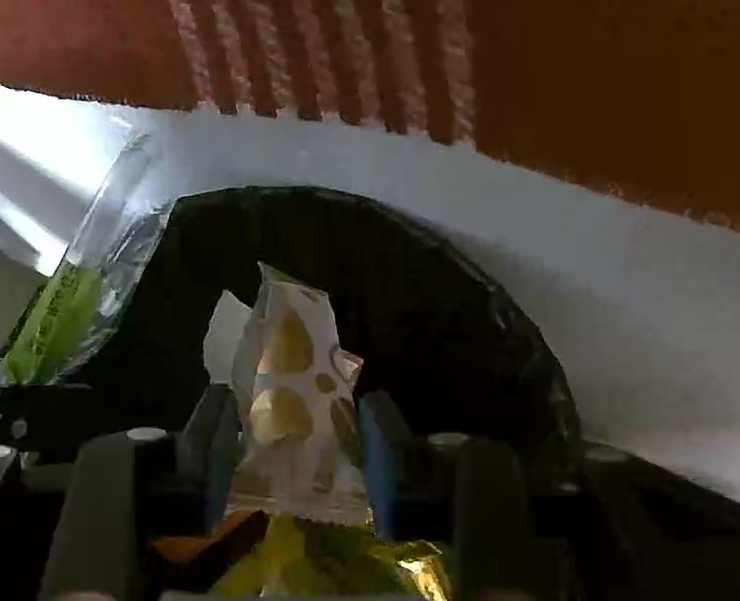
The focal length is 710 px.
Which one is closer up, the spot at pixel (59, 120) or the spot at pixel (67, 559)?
spot at pixel (67, 559)
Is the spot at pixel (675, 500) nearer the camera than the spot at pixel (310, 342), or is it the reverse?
spot at pixel (675, 500)
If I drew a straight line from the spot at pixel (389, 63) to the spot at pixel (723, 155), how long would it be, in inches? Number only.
3.1
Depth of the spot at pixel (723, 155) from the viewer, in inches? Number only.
5.2
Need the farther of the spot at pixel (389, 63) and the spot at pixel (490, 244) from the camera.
spot at pixel (490, 244)
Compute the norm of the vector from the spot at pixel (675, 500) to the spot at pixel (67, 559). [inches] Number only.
2.7
